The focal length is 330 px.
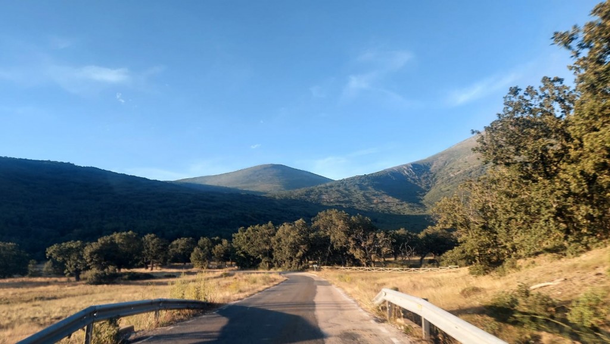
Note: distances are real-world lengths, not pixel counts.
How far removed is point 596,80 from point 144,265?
84332 millimetres

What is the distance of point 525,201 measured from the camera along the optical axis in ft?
50.1

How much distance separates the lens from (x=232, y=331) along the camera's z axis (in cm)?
774

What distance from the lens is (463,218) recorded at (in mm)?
21578

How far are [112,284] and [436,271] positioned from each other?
44.8 meters

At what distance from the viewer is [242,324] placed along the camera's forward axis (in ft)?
28.2

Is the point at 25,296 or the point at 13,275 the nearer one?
the point at 25,296

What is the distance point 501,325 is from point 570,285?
202 inches

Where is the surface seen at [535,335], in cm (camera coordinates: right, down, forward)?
(441, 313, 639)

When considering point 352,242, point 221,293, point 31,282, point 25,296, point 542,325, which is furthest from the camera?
point 352,242

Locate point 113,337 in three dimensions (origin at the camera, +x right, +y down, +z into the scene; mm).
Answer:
(-3575, 3091, 6238)

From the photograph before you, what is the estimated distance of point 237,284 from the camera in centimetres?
2589

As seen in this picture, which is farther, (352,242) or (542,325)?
(352,242)

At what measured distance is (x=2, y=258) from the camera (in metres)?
56.1

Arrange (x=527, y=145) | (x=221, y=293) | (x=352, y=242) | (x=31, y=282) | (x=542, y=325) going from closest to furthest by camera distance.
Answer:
(x=542, y=325), (x=527, y=145), (x=221, y=293), (x=31, y=282), (x=352, y=242)

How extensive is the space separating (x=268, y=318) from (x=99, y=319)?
4651mm

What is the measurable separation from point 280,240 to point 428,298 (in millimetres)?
68542

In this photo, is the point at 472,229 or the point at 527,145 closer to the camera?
the point at 527,145

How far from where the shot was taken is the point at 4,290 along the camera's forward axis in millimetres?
36719

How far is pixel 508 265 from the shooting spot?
1811cm

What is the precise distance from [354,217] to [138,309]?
6743 centimetres

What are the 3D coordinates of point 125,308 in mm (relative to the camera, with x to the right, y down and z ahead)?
(-3966, 3012, 7379)

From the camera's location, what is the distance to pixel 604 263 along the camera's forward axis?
10992mm
